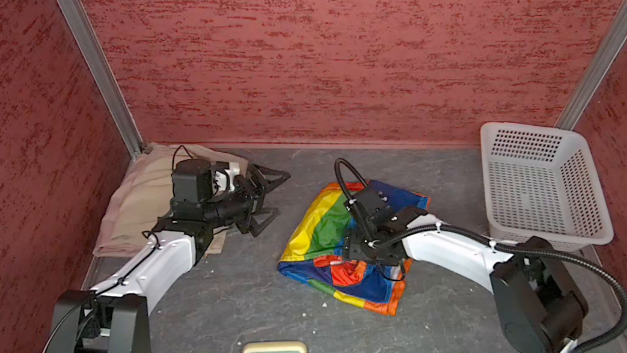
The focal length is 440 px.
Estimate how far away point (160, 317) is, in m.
0.918
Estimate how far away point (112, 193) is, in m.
1.099
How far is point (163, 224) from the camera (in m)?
0.682
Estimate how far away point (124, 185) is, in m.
1.109
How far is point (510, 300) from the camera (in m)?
0.522
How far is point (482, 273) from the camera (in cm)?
57.2
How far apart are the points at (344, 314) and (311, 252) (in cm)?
14.9
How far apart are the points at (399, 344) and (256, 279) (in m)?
0.338
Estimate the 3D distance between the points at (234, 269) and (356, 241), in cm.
30.5
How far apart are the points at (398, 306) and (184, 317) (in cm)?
45.2
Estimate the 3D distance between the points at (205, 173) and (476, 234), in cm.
43.0
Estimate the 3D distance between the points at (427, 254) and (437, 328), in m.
0.325
